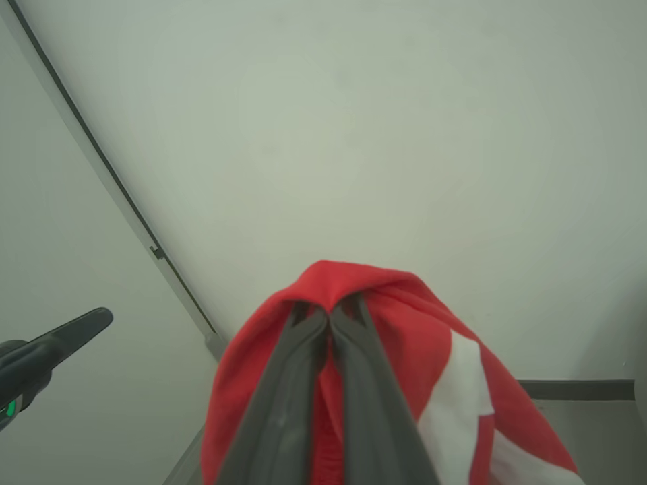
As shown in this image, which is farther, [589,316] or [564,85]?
[589,316]

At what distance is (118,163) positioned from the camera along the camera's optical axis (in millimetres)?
779

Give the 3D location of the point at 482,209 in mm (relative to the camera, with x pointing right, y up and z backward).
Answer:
(245, 51, -499)

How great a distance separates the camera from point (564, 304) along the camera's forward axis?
1.657 ft

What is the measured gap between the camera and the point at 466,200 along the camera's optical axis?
0.504 metres

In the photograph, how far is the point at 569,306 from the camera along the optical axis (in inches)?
19.81

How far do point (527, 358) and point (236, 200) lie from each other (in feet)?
2.143

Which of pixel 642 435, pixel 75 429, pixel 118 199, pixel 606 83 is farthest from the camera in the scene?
pixel 118 199

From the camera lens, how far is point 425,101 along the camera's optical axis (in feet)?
1.531

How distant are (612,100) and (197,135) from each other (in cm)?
65.7

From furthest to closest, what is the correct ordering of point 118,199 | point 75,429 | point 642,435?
point 118,199, point 75,429, point 642,435

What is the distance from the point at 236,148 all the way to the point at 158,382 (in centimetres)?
55.9

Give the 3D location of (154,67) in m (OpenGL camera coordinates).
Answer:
(-0.306, 0.319, -0.638)

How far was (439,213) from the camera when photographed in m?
0.532

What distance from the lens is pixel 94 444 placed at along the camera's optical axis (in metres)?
0.637

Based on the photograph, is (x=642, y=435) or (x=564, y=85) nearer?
(x=564, y=85)

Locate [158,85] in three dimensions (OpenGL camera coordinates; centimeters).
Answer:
(-30.7, 29.4, -65.5)

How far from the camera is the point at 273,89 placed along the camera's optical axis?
0.561 metres

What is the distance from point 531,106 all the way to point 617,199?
169mm

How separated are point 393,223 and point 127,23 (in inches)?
23.05

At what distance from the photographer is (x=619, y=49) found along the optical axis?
348 mm

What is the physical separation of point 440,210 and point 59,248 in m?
0.715
